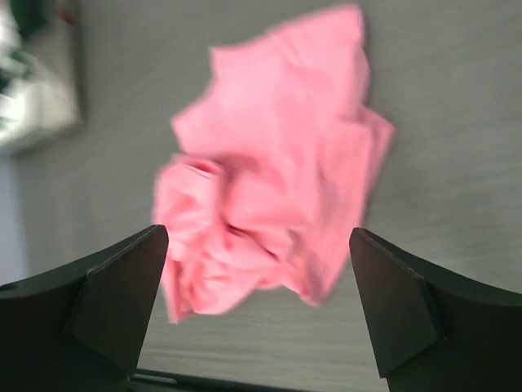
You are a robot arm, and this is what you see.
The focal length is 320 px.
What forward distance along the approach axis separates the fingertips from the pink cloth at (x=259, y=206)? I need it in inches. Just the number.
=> 4.6
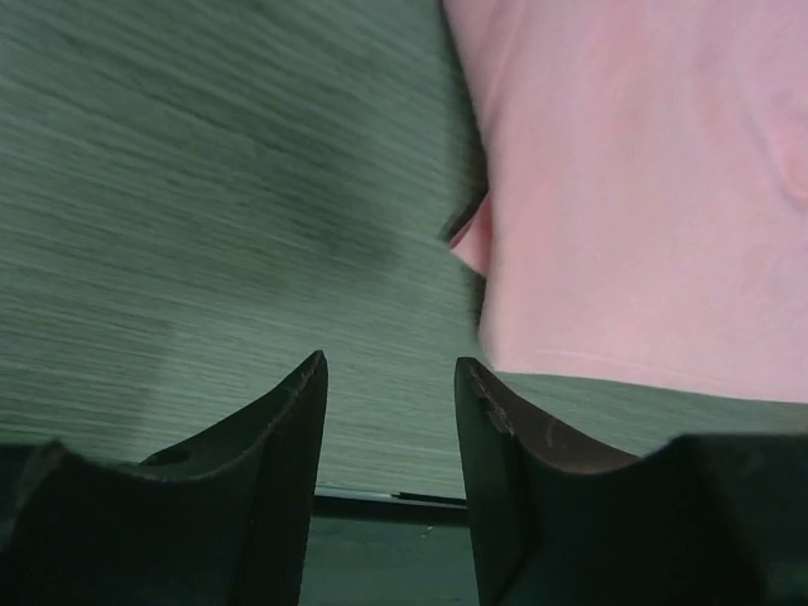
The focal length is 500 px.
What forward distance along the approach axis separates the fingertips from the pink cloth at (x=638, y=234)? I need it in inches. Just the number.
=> 2.6
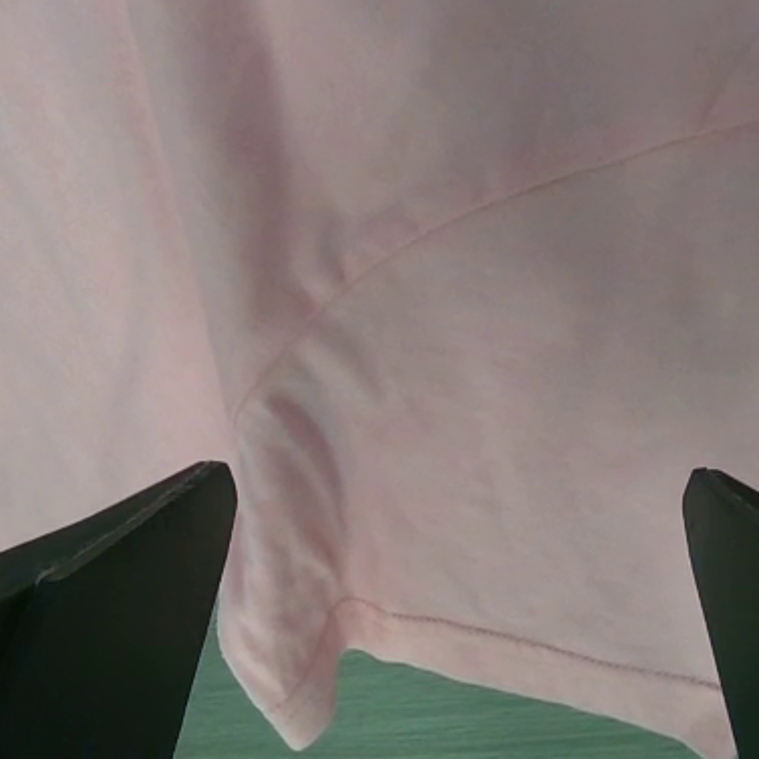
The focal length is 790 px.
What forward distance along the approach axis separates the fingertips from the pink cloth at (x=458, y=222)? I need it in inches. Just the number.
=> 2.5
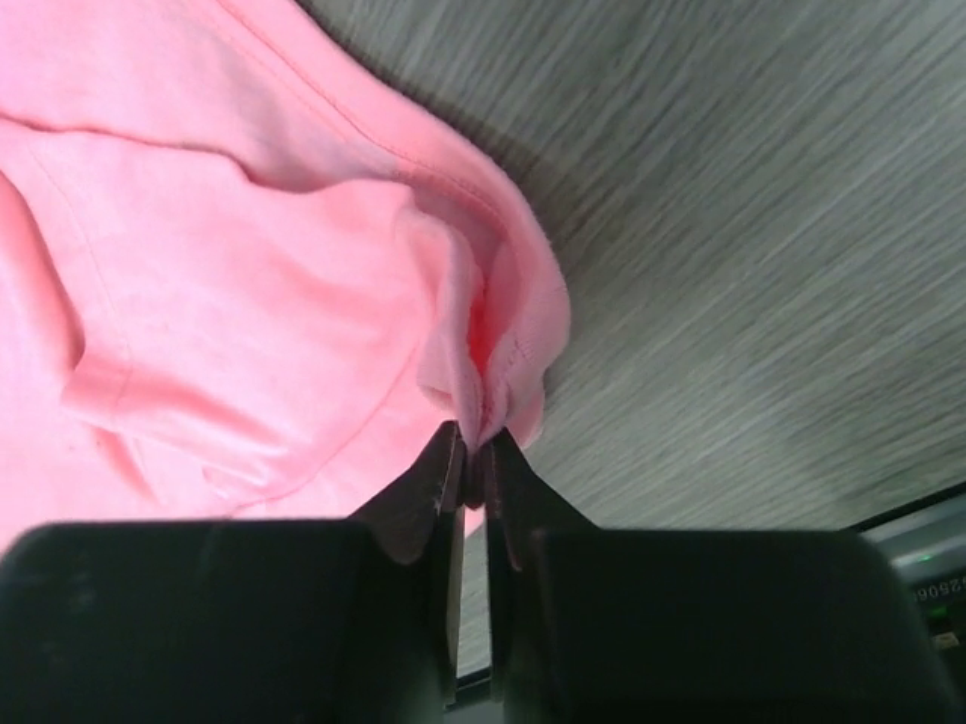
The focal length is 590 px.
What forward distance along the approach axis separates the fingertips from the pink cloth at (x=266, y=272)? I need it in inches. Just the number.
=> 2.5
